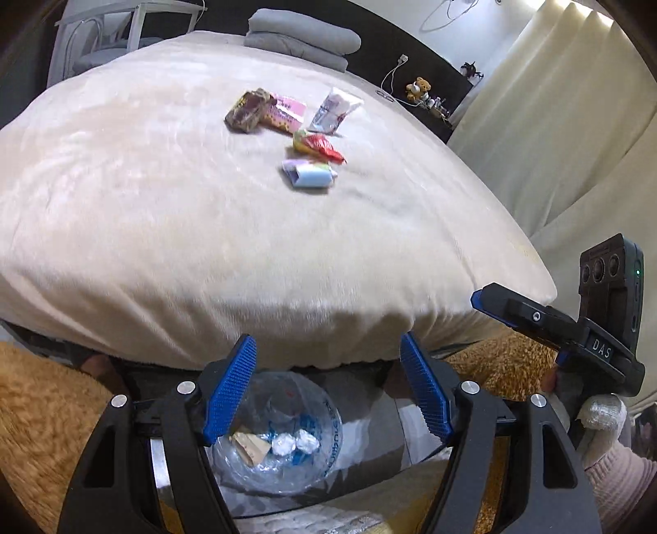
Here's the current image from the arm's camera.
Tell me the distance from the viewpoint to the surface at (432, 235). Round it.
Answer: 33 centimeters.
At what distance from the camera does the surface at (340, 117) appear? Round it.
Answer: 32 centimeters.
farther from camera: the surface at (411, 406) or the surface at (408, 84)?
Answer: The surface at (408, 84).
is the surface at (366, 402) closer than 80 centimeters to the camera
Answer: Yes.
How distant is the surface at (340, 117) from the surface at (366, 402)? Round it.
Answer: 68 centimeters.
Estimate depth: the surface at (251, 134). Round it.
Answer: 26 centimeters.
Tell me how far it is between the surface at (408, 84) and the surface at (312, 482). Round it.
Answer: 251 centimeters.
